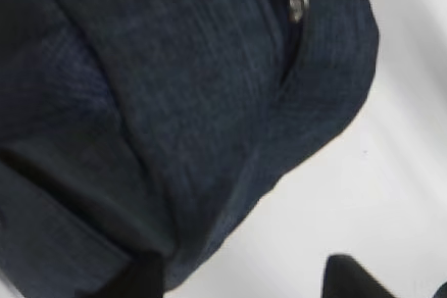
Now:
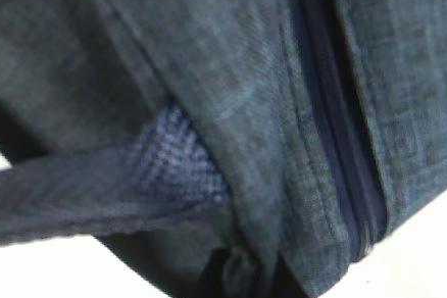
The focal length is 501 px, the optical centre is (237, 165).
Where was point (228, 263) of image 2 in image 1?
on the gripper
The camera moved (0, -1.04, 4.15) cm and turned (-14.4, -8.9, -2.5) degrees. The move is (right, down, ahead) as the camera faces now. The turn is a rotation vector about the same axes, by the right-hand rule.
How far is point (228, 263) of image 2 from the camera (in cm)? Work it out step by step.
Match in image 1: it moves with the camera, so can't triangulate
Depth ≈ 10.8 cm
